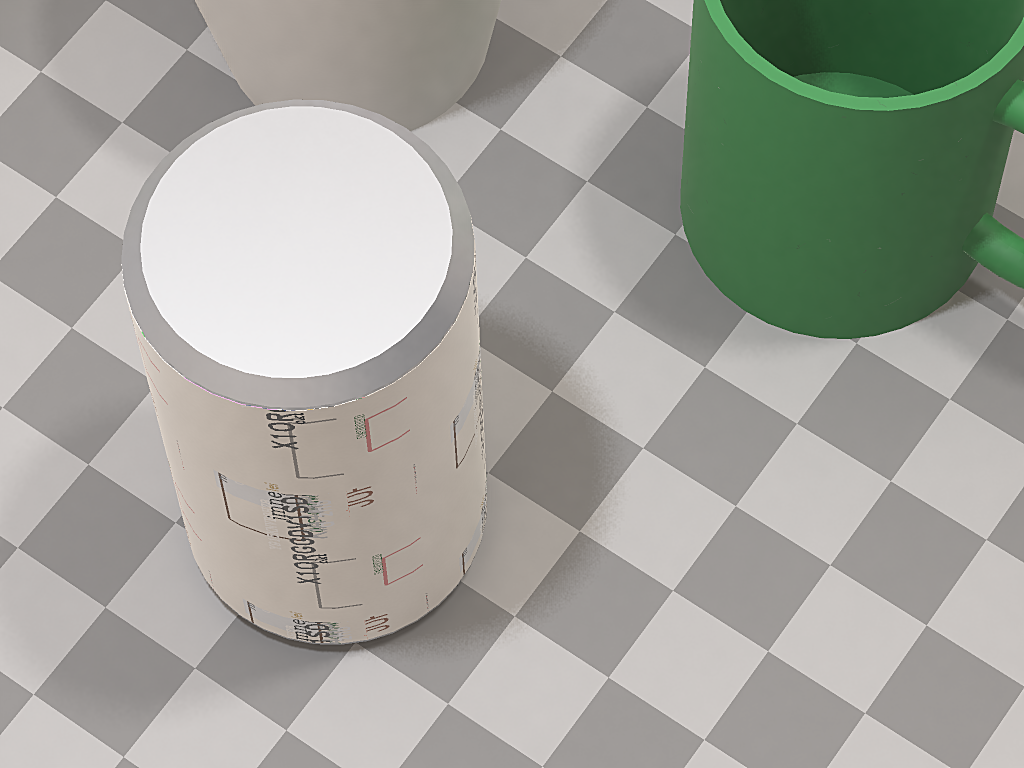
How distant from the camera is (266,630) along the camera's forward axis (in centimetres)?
67.7

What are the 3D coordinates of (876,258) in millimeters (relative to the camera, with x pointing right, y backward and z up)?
(79, -679, 27)

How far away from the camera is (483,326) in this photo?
2.345ft

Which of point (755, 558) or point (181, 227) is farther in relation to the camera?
point (755, 558)

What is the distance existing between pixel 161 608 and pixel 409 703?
2.30 inches

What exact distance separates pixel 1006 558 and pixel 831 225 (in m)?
0.084

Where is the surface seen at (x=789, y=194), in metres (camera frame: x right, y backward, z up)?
(0.058, -0.662, 0.040)

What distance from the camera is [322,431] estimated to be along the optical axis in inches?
22.97

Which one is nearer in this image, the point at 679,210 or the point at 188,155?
the point at 188,155

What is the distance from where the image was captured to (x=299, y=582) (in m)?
0.646

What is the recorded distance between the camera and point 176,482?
0.647 m

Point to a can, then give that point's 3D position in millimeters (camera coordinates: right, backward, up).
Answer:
(314, 365), at (-36, -573, 3)

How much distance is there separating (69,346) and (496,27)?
129mm

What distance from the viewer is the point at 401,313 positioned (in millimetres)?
578

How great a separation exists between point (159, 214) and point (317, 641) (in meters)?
0.124

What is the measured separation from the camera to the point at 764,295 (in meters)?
0.704

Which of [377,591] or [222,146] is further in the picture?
[377,591]

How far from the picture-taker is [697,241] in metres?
0.714
